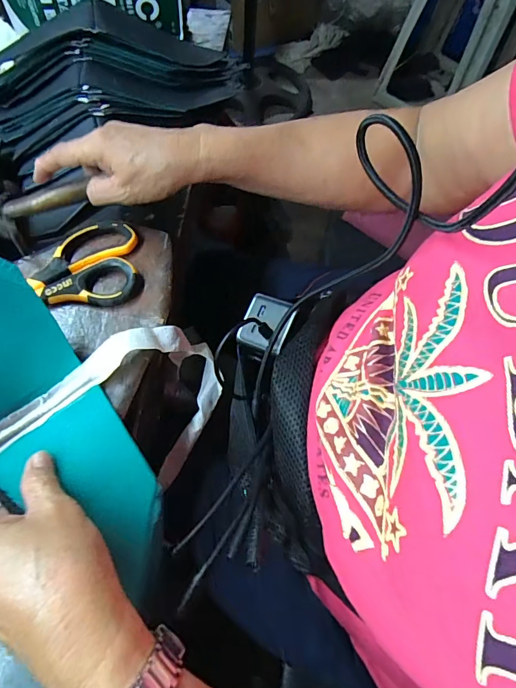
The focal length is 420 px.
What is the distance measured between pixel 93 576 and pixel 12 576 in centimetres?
3.7

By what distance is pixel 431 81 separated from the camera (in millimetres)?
1544

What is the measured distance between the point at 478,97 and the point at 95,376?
0.339m

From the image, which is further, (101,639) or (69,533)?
(69,533)

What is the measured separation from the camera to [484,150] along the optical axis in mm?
285

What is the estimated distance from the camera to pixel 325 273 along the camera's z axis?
0.538 metres

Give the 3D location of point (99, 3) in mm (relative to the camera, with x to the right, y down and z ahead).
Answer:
(-165, -355, 385)

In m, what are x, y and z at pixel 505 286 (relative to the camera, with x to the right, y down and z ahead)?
(0.108, -0.027, 0.195)

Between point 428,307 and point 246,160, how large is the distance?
189 millimetres

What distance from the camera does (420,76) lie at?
149.9cm

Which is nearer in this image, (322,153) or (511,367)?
(511,367)

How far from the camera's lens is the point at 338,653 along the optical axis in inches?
14.19

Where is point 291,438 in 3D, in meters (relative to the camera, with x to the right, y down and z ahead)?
(0.023, 0.069, 0.333)

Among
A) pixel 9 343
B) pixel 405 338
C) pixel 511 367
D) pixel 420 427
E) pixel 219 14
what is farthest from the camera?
pixel 219 14

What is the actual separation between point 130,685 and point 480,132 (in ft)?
1.199

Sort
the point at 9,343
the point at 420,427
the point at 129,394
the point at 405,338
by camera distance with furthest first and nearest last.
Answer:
the point at 129,394, the point at 9,343, the point at 405,338, the point at 420,427

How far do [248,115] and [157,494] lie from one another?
4.671 feet

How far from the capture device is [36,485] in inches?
9.82

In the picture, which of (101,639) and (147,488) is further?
(147,488)

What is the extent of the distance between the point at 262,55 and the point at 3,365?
1666 millimetres

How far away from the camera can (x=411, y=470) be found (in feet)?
0.679

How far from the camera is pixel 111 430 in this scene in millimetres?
311

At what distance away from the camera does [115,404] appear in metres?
0.320
